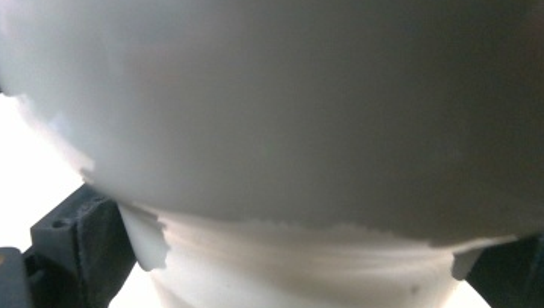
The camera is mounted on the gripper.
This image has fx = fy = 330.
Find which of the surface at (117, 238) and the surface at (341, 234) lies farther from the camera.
The surface at (117, 238)
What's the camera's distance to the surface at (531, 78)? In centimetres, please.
About 4.2 centimeters
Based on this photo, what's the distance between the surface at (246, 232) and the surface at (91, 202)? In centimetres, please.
About 3.7 centimeters
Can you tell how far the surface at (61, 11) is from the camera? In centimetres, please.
About 4.3 centimeters
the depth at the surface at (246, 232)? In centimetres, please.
About 5.6 centimeters
